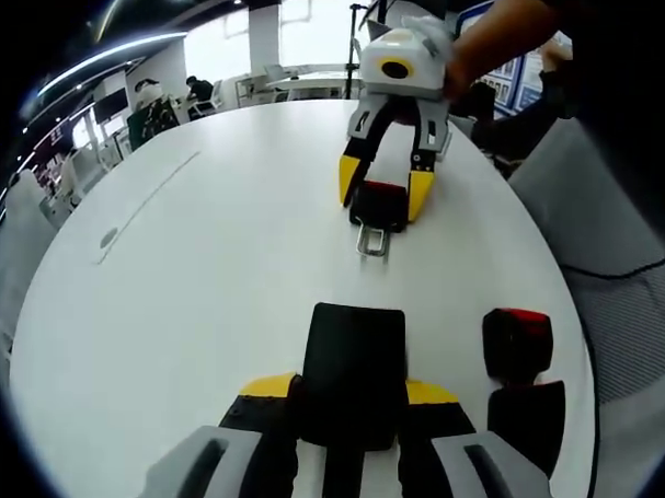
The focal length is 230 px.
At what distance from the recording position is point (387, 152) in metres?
0.325

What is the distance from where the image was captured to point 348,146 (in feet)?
0.708

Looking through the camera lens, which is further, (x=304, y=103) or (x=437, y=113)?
(x=304, y=103)

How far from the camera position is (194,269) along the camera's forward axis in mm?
178

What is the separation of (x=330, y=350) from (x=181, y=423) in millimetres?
115

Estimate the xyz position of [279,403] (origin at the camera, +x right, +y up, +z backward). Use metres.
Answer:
(-0.021, -0.058, -0.073)

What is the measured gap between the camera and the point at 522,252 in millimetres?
183

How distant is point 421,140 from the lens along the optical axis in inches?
7.39

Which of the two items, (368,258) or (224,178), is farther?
(224,178)

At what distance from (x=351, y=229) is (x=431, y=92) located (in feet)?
0.506

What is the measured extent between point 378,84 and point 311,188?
0.443ft

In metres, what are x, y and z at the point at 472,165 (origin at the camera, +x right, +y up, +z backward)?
(0.227, 0.144, -0.316)

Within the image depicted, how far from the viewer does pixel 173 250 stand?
197 millimetres

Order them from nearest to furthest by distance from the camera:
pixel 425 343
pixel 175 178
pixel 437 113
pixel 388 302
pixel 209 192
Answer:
pixel 425 343
pixel 388 302
pixel 437 113
pixel 209 192
pixel 175 178

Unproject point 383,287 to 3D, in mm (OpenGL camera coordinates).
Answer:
(37, -27, -161)

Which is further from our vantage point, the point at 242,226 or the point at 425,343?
the point at 242,226

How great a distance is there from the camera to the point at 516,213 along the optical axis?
0.752 ft

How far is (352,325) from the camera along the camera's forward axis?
105 millimetres

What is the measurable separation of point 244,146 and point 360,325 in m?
0.395

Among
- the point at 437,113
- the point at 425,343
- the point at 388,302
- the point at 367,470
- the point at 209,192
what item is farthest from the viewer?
the point at 209,192

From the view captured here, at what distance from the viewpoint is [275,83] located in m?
1.700

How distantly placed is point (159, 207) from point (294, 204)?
21.0 centimetres

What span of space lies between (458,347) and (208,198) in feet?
0.982
